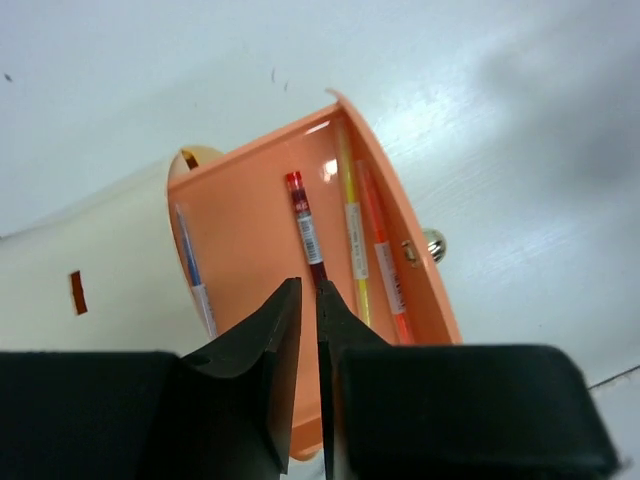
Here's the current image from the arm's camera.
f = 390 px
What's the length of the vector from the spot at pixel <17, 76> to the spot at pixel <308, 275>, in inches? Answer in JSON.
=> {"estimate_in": 15.3}
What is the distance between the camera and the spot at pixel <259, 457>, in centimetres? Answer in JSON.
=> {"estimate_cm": 7.4}
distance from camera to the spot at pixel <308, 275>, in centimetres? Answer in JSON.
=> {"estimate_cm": 24.6}
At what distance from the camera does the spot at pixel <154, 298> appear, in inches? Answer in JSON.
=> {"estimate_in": 7.1}
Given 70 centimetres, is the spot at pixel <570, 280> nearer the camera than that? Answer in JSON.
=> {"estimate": true}
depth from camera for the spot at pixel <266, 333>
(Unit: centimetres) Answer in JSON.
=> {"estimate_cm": 9.2}
